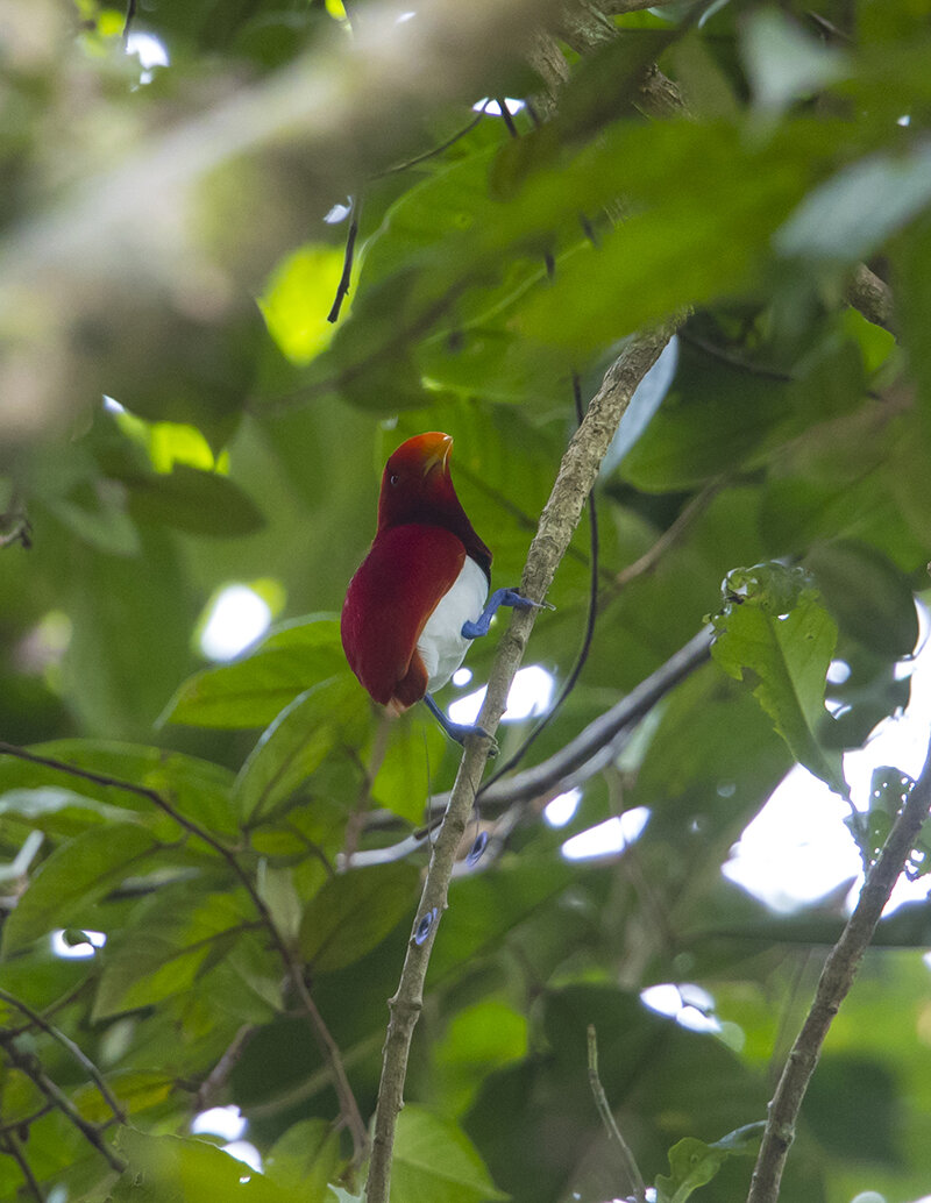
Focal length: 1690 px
| the bird at 420,585 breadth | 9.3 cm |
| the green leaf at 781,659_width | 5.3 cm |
| the bird at 420,585 camera range | 82.1 cm |
| the green leaf at 781,659 depth from viewpoint | 80.8 cm |
